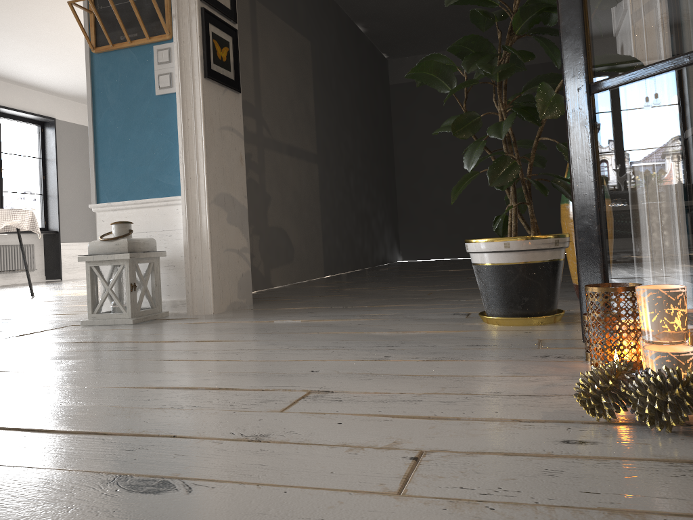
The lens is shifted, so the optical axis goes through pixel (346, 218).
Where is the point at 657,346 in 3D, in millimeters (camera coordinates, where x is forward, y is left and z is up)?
(1046, -543, -222)

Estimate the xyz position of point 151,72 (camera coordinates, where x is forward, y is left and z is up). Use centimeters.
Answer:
(310, 101, 76)

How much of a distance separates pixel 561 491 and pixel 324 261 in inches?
199

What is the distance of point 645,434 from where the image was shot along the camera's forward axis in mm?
879

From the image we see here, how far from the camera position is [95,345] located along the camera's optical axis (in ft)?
6.97

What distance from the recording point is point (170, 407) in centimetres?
119

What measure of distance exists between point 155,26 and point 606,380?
112 inches

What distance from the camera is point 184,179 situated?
297 centimetres

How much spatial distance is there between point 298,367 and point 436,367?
0.35m

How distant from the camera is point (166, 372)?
1.54 m

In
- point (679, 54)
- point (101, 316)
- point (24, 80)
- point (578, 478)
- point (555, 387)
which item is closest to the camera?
point (578, 478)

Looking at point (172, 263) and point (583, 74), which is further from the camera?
point (172, 263)

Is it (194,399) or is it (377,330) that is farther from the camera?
(377,330)

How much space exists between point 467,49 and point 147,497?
1828mm

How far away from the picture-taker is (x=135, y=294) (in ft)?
9.06

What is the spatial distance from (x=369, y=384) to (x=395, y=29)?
698cm

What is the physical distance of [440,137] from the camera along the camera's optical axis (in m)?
8.66

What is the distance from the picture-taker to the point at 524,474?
76 cm

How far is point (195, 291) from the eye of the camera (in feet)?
9.69

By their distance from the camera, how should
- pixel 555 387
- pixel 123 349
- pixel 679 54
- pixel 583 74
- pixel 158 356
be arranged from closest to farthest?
1. pixel 555 387
2. pixel 679 54
3. pixel 583 74
4. pixel 158 356
5. pixel 123 349

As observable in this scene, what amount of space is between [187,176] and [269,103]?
6.37 ft

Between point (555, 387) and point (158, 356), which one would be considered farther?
point (158, 356)

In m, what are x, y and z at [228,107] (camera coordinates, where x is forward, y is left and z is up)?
(3.22, 0.63, 0.60)
